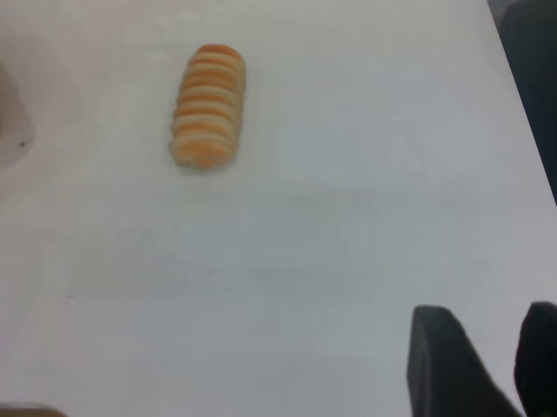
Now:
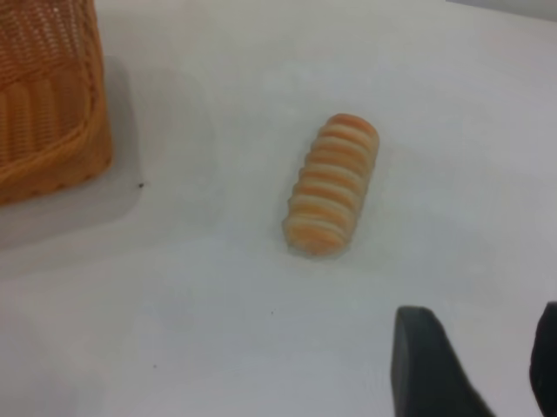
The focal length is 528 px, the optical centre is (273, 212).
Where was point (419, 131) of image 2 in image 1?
[282, 56]
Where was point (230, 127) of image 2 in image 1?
[104, 78]
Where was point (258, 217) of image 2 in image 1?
[148, 150]
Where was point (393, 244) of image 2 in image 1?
[277, 150]
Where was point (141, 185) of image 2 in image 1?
[22, 144]
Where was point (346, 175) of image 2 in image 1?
[221, 92]
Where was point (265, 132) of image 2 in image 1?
[139, 78]
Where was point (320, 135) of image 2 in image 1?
[191, 64]
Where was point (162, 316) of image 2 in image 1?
[69, 252]
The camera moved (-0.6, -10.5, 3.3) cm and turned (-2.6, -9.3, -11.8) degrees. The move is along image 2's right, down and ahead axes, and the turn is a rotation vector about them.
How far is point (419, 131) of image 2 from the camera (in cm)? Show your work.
Match in image 1: (282, 56)
Lens distortion: small
Corrected for the turn = (282, 56) rotated by (2.6, 9.3, 11.8) degrees = (405, 40)
Disparity in y = 40 − 131 = -91 px
Pixels from centre = 40 − 212 = -172 px
Depth = (focal length × move down − pixels from centre × move ahead) ÷ disparity = (528 × (-10.5) − (-172) × 3.3) ÷ (-91) = (-5544 − (-567.6)) ÷ (-91) = -4976.4 ÷ (-91) = 54.7 cm
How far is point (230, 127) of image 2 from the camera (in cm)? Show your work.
Match in image 1: (104, 78)
Lens distortion: small
Corrected for the turn = (104, 78) rotated by (2.6, 9.3, 11.8) degrees = (225, 35)
Disparity in y = 35 − 127 = -92 px
Pixels from centre = 35 − 212 = -177 px
Depth = (focal length × move down − pixels from centre × move ahead) ÷ disparity = (528 × (-10.5) − (-177) × 3.3) ÷ (-92) = (-5544 − (-584.1)) ÷ (-92) = -4959.9 ÷ (-92) = 53.9 cm
